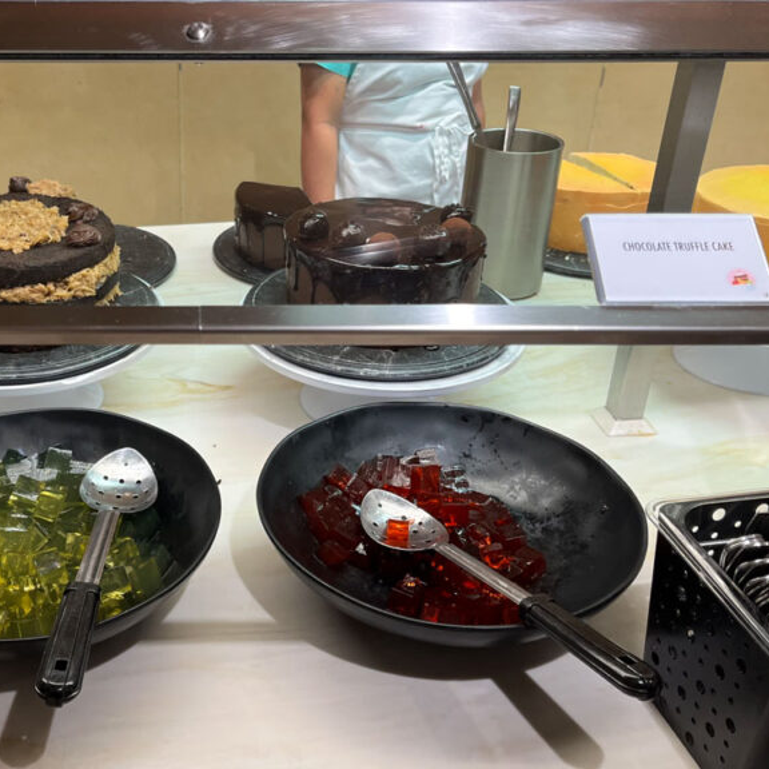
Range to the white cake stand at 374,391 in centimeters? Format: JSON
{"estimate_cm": 136}
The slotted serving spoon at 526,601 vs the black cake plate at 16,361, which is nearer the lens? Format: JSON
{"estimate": "slotted serving spoon"}
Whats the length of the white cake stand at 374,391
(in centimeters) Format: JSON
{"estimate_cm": 29}
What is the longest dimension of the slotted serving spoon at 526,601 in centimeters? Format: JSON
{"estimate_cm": 31}
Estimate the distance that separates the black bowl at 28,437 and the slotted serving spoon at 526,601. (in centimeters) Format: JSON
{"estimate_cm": 59}
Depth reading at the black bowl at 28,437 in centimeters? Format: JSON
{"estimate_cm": 136}
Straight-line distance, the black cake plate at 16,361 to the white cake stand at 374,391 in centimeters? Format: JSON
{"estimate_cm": 42}
